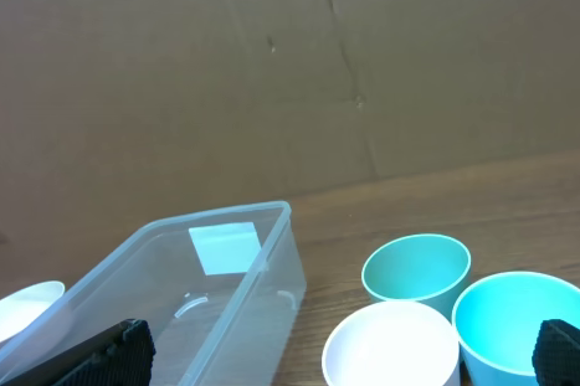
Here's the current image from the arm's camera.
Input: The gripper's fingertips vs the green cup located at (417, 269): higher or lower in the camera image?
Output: lower
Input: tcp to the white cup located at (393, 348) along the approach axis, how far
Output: ~4.2 inches
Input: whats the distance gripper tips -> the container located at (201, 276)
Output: ~16.1 inches
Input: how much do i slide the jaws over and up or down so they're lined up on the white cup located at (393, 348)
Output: right: 1.3 inches, down: 4.3 inches
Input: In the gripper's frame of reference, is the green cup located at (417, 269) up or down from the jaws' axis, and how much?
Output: down: 4.7 inches
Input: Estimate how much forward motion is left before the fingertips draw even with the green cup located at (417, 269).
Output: ~7.9 inches
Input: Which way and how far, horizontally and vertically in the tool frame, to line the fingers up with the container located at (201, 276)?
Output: left: 6.3 inches, down: 8.2 inches
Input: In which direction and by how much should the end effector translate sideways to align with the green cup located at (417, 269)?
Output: right: 2.5 inches
